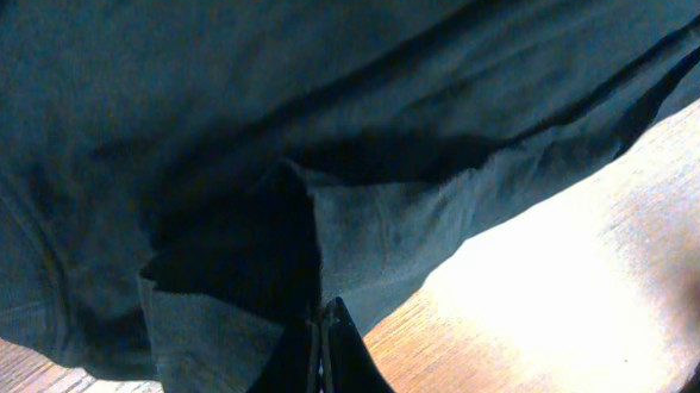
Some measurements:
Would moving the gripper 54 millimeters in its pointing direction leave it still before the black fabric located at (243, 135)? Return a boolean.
True

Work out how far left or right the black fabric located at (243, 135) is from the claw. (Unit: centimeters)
3.4 to the left

